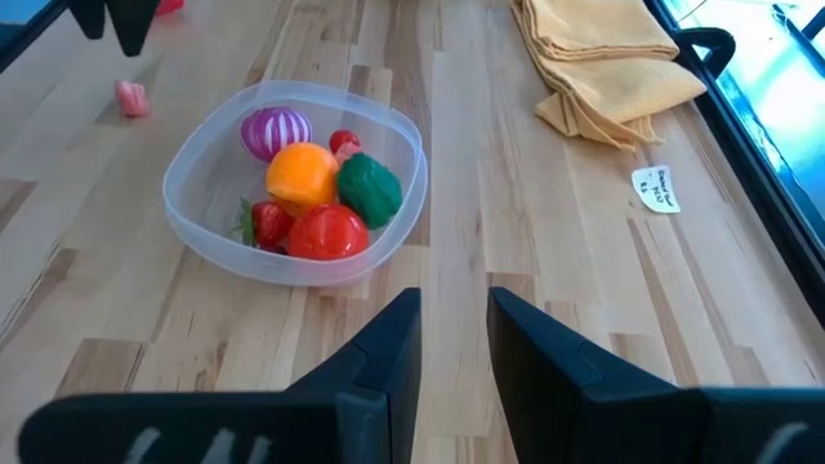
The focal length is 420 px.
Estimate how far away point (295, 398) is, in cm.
3.5
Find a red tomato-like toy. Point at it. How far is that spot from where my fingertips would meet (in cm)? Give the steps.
Where the fingertips would meet: at (459, 306), depth ≈ 10.9 cm
Red tomato-like toy: at (273, 221), depth ≈ 29.3 cm
Forward = object depth - fingertip depth = 29.3 - 10.9 = 18.4 cm
Right of the fingertips ≈ -11.2 cm
Down from the fingertips ≈ -2.9 cm
Distance = √(forward² + right² + down²) = √(18.4² + (-11.2)² + (-2.9)²) = 21.7 cm
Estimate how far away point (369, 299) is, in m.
0.299
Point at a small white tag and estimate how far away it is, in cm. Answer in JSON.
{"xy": [651, 178], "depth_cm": 40.9}
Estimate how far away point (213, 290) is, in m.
0.287
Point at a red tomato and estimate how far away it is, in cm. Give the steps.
Location: (330, 233)
Edges: (290, 232), (368, 232)
Apparent size = 368 - 290 = 78 px
Physical size ≈ 5.2 cm
Distance from the camera = focal length · physical size / apparent size = 420 · 5.2 / 78 = 28.0 cm
